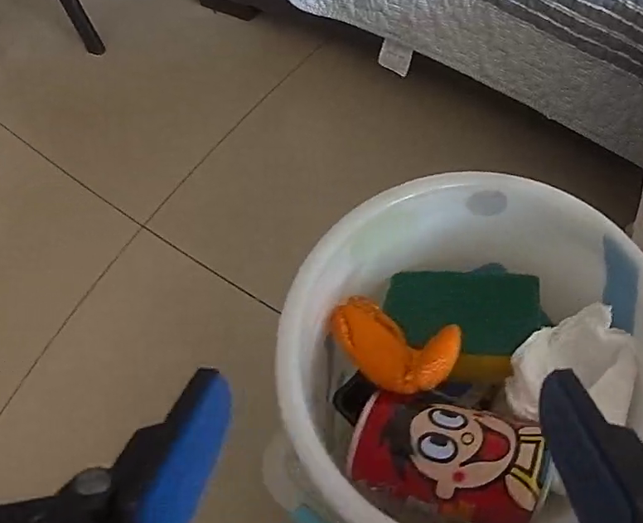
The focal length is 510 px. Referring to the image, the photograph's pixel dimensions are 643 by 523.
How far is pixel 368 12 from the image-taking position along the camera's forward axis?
23.34 inches

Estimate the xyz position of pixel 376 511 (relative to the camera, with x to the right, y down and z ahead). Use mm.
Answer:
(18, 94, 174)

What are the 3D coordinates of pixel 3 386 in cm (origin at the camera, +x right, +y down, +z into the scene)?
(-38.1, 14.8, 50.8)

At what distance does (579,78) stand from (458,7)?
0.528 ft

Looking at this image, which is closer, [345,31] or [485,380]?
[485,380]

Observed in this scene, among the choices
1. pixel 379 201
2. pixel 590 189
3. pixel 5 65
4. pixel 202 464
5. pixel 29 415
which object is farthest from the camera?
pixel 5 65

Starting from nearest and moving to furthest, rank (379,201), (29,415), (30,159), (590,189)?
(379,201), (29,415), (590,189), (30,159)

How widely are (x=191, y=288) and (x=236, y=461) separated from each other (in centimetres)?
19.7

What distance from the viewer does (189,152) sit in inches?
25.92

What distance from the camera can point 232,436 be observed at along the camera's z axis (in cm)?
48.6

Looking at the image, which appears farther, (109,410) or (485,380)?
(109,410)

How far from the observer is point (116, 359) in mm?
525

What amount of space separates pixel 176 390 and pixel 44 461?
0.18 metres

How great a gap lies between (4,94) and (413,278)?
831 mm

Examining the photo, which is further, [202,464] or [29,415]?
[29,415]

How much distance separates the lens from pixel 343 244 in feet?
0.76

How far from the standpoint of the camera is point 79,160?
0.66m

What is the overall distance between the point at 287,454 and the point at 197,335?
0.22 m

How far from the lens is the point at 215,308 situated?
1.810ft

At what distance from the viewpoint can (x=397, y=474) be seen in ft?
0.65

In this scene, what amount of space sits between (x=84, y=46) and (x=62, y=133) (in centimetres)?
21.9

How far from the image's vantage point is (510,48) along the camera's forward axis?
51.8cm

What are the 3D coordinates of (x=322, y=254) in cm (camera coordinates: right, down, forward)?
(0.0, -0.3, 22.8)
